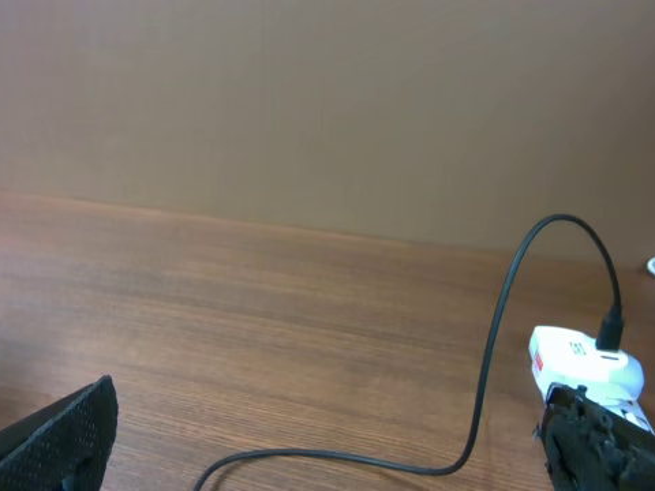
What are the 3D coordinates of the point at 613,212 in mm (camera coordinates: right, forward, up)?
(368, 562, 43)

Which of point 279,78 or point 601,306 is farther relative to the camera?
point 279,78

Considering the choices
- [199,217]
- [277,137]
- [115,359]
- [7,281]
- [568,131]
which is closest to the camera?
[115,359]

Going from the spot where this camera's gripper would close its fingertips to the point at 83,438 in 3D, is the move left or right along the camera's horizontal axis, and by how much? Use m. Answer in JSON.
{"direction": "left", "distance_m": 0.046}

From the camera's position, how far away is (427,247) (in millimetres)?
610

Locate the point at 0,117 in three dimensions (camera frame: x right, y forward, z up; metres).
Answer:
(-0.497, 0.670, 0.194)

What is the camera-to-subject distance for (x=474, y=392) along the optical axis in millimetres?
361

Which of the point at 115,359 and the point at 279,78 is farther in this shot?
the point at 279,78

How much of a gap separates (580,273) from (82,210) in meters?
0.706

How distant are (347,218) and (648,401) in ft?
1.309

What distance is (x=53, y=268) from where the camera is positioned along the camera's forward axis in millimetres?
506

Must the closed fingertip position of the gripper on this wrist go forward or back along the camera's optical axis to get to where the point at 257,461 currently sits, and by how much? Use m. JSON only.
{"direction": "forward", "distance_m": 0.199}

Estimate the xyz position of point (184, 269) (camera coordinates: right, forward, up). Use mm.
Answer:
(-167, 521, -28)

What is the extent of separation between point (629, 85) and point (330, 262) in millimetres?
403

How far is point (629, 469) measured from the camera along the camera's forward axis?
2.67 inches

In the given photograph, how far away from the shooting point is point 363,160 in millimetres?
593

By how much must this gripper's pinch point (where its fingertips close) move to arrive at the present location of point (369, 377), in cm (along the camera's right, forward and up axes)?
(3.4, 27.7, -7.6)

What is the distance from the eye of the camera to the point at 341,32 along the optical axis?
0.531 meters

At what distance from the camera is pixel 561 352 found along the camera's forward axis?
327 millimetres

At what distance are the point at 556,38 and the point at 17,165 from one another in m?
0.786

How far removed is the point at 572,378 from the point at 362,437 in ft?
0.509

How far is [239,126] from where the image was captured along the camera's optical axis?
23.84 inches

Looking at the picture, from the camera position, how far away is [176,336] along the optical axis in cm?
40.6

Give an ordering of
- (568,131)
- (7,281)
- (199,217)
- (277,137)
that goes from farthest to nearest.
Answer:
(199,217) > (277,137) > (568,131) > (7,281)

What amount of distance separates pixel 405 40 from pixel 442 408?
0.411 metres

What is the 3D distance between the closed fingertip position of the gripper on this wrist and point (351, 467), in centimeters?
22.8

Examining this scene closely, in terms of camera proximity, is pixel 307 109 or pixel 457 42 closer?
pixel 457 42
